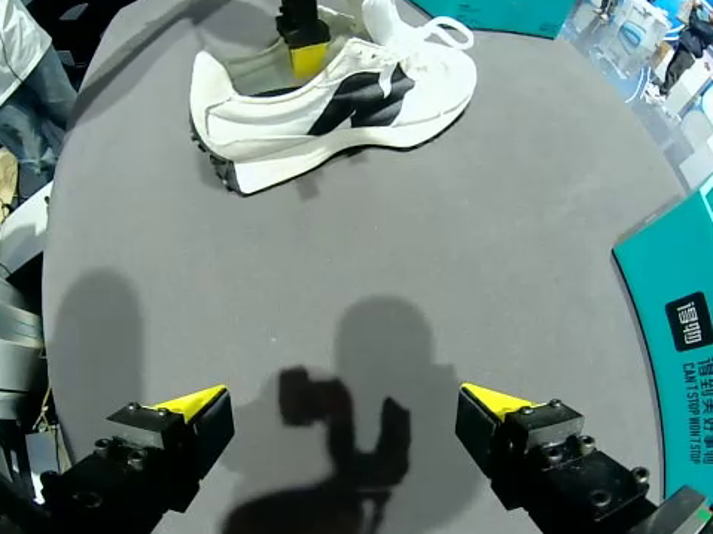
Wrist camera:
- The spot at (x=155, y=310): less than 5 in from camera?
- no
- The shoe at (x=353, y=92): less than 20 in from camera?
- yes
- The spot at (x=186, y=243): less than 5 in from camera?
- no
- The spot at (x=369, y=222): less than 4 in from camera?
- no
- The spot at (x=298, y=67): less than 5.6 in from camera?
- no
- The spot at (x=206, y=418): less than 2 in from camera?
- no
